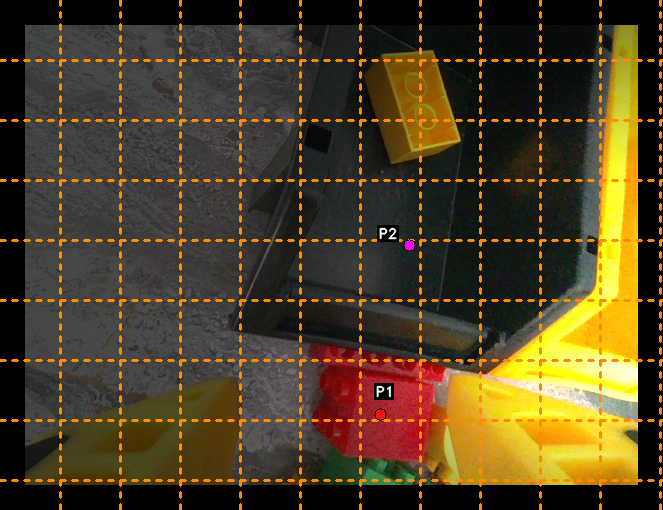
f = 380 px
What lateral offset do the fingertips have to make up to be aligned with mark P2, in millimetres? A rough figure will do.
right: 36 mm
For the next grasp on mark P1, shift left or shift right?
right
